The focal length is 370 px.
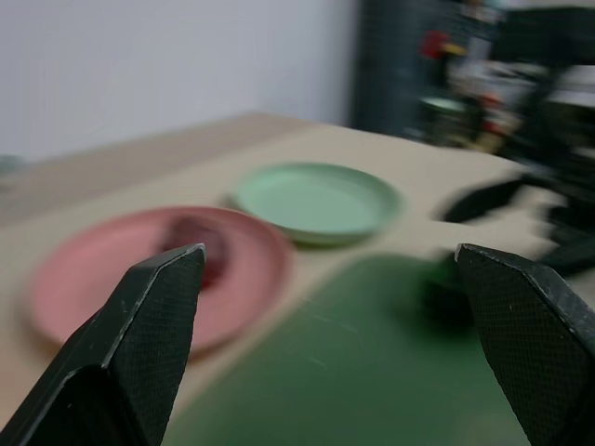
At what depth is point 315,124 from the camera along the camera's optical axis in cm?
82.4

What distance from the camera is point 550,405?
0.213ft

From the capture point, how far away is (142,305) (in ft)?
0.214

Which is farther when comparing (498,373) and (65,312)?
(65,312)

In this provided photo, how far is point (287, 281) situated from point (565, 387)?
260 mm

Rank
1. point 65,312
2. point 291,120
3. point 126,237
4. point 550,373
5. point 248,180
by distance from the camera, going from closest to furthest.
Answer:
point 550,373, point 65,312, point 126,237, point 248,180, point 291,120

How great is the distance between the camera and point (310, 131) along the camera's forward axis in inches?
30.82

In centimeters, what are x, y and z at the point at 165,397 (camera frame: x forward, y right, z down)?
(7.2, -2.6, 3.4)

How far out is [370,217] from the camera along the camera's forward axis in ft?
1.374

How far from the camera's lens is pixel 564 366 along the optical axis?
6.1 cm

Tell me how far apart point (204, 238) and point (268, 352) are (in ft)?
0.337

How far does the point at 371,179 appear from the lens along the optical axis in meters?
0.490

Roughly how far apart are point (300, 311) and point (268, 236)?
9.5 centimetres

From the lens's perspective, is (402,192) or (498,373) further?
(402,192)

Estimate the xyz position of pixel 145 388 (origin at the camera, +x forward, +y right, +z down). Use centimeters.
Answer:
(6.5, -2.7, 2.9)

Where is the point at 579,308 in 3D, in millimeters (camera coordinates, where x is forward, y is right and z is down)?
(64, 50, 15)

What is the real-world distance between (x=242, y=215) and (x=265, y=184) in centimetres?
11.3

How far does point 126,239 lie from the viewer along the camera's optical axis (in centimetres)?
34.8

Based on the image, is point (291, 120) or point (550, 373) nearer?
point (550, 373)

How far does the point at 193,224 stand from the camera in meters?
0.296

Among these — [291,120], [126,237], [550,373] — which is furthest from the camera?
[291,120]

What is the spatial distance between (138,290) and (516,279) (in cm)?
7.4

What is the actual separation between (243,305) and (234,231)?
0.108 metres
